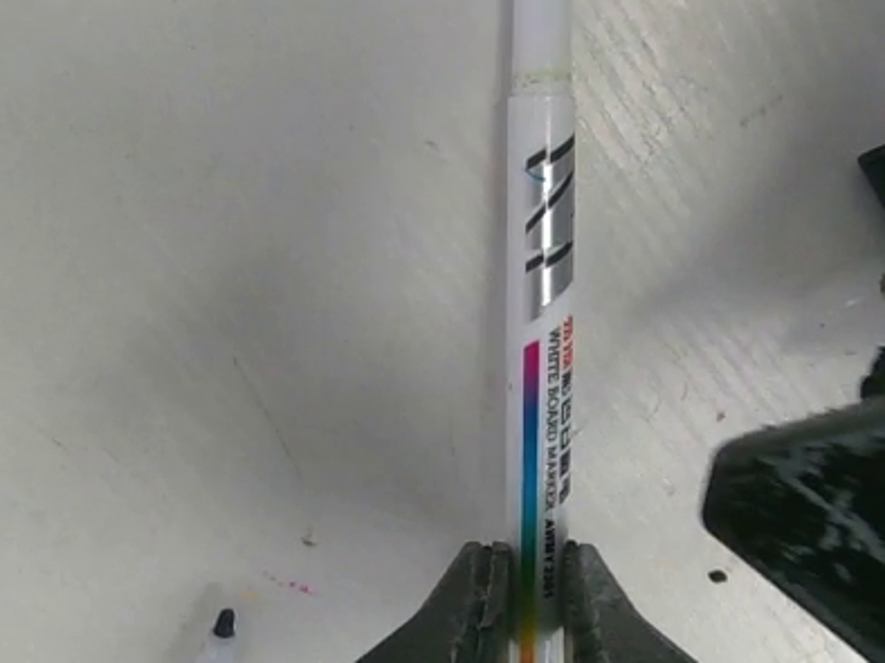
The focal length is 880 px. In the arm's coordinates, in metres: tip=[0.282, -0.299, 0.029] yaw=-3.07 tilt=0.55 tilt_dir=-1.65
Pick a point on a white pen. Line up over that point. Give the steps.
White pen: pixel (540, 109)
Where the gripper would land: (537, 556)
Offset right in the picture: about 0.000 m
Offset up in the picture: about 0.072 m
Picture right, in the arm's axes = (cos(yaw), sin(yaw)) = (cos(-3.07), sin(-3.07)) = (-0.997, -0.072)
Picture up, in the arm's axes = (-sin(yaw), cos(yaw)) = (0.072, -0.997)
Move = offset right * picture right + offset up * picture up = 0.000 * (-0.997, -0.072) + 0.072 * (0.072, -0.997) = (0.005, -0.072) m
Goal = tip + move = (0.282, -0.299) + (0.005, -0.072) = (0.287, -0.371) m
Distance to move = sqrt(0.005^2 + (-0.072)^2) = 0.072 m
Already lined up (within 0.02 m)? 0.072 >= 0.02, so no
